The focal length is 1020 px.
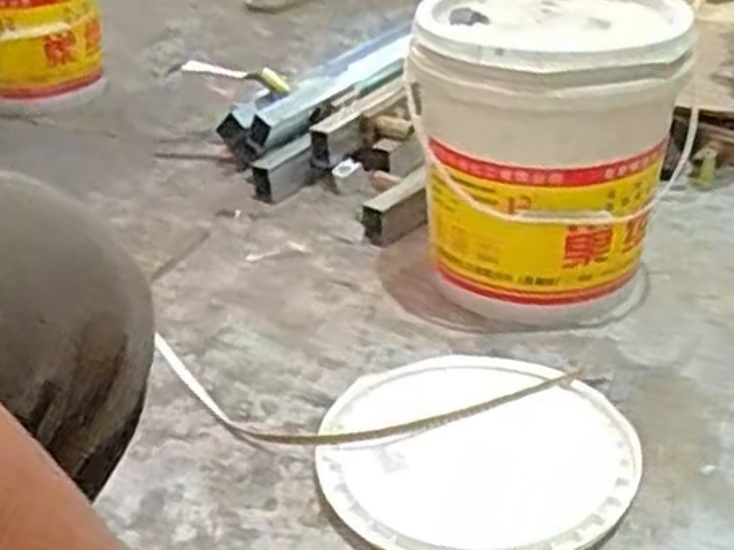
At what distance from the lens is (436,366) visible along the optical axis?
999 millimetres

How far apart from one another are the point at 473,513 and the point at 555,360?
0.840 feet

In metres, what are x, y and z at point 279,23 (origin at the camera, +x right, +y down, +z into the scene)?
(-0.169, -0.490, 2.064)

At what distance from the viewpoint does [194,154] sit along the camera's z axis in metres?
1.550

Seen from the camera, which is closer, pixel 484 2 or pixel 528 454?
pixel 528 454

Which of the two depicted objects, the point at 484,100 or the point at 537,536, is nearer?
the point at 537,536

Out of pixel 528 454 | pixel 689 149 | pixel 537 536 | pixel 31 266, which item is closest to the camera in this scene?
pixel 31 266

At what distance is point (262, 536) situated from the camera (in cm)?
82.9

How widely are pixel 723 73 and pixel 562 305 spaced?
53.5cm

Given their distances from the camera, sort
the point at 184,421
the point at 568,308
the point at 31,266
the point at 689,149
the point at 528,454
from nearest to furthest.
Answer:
1. the point at 31,266
2. the point at 528,454
3. the point at 184,421
4. the point at 568,308
5. the point at 689,149

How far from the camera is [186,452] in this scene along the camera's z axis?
0.915 m

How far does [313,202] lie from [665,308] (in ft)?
1.629

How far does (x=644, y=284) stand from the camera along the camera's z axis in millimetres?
1161

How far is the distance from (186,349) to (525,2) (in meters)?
0.511

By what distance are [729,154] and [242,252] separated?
65.8 cm

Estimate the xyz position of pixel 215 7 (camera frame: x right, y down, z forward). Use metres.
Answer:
(-0.307, -0.539, 2.142)

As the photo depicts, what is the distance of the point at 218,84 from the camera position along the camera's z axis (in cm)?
177.8

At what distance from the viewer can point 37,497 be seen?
347 mm

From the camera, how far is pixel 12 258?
0.421 m

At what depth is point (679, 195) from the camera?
1311 millimetres

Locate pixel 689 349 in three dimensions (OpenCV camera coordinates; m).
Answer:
(0.334, 0.078, 1.041)

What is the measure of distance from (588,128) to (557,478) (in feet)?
1.072

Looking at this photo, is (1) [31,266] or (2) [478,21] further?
(2) [478,21]
